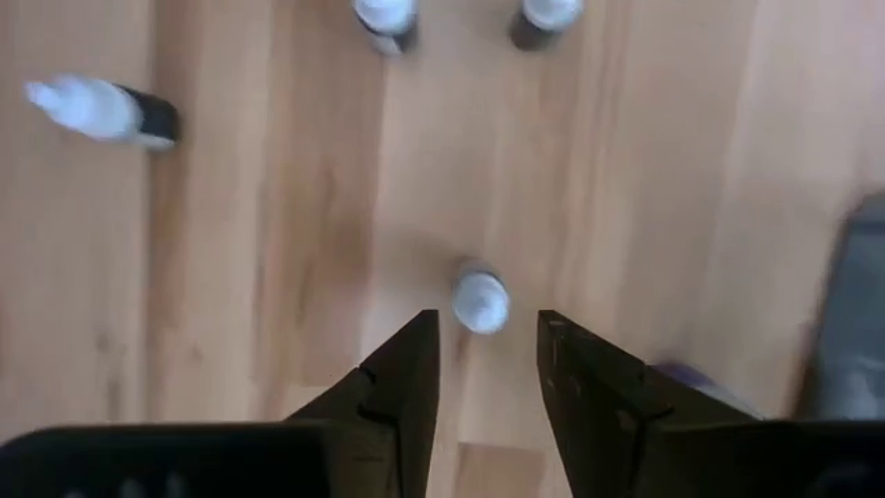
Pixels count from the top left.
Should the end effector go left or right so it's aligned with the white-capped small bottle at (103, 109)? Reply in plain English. The side of the gripper that the white-capped small bottle at (103, 109) is on is the left.
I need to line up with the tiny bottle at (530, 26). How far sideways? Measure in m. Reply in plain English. The lateral move that lines the hand up with the tiny bottle at (530, 26) is 0.016 metres right.
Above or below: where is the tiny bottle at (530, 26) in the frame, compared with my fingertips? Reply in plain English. The tiny bottle at (530, 26) appears above the fingertips in the frame.
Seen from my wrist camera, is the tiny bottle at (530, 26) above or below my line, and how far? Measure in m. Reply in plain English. The vertical component of the tiny bottle at (530, 26)'s offset from the gripper axis, in the wrist image, is 0.074 metres up.
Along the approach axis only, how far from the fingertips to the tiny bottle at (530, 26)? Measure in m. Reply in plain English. The remaining forward travel before the fingers are even with the tiny bottle at (530, 26) is 0.070 metres.
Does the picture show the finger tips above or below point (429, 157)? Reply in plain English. The finger tips appear below point (429, 157) in the picture.
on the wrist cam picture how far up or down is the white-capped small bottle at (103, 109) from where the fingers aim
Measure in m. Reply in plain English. Viewed through the wrist-mounted camera, the white-capped small bottle at (103, 109) is displaced vertically from the gripper's boresight by 0.049 metres up.
